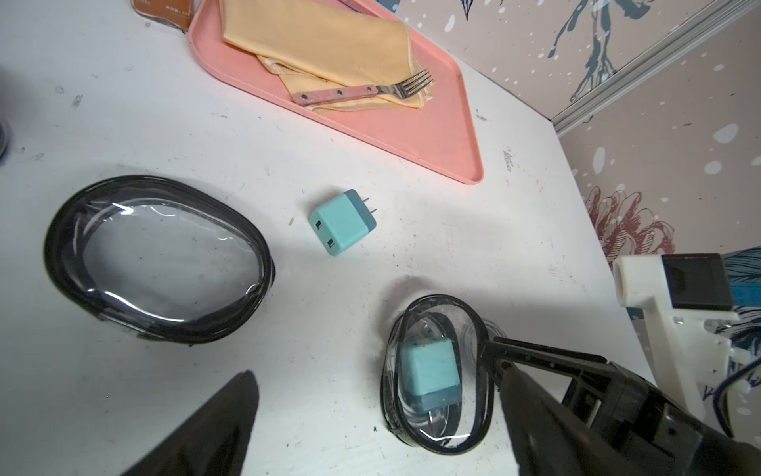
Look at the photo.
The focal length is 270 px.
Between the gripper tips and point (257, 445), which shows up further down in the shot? Point (257, 445) is further down in the shot.
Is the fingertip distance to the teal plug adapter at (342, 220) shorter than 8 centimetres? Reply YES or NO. NO
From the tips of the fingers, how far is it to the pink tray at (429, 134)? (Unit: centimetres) Looks like 35.2 centimetres.
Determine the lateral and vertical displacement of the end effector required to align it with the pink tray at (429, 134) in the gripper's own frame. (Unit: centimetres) Move the gripper 7.3 centimetres right and 3.2 centimetres up.
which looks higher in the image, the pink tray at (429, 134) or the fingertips The pink tray at (429, 134) is higher in the image.
